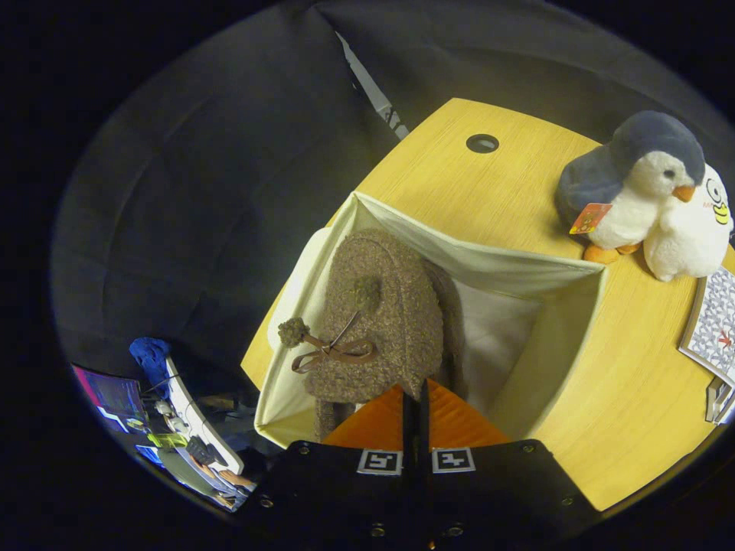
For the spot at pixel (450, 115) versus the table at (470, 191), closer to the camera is the table at (470, 191).
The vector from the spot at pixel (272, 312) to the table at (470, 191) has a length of 16.6 inches.
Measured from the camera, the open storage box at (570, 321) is 5.2 inches away.
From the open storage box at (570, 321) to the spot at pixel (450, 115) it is 20.2 inches.
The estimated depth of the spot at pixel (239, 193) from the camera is 24.3 inches.
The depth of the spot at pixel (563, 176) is 8.3 inches.
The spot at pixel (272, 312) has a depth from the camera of 18.0 inches.
